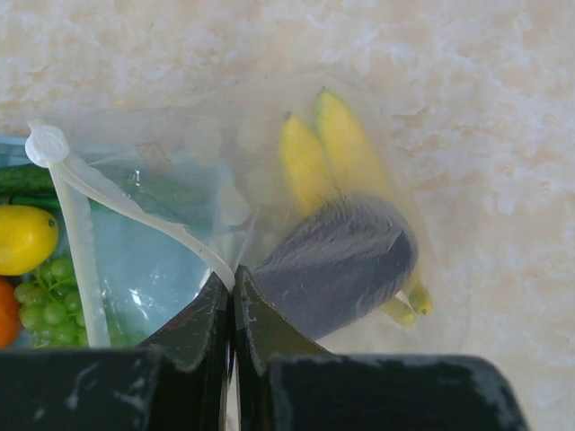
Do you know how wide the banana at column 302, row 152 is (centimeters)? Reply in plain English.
Width-wise, the banana at column 302, row 152 comes in at 3.6 cm.
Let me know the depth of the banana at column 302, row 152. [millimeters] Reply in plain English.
In this image, the depth of the banana at column 302, row 152 is roughly 322 mm.
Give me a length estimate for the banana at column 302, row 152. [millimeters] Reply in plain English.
The length of the banana at column 302, row 152 is about 84 mm.
